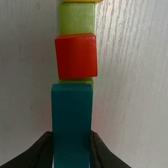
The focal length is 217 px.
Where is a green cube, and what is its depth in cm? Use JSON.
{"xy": [76, 18], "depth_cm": 14.5}
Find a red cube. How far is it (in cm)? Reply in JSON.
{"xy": [76, 56], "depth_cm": 13.2}
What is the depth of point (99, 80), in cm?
17.7
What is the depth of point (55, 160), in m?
0.15
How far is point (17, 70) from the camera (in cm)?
17.1
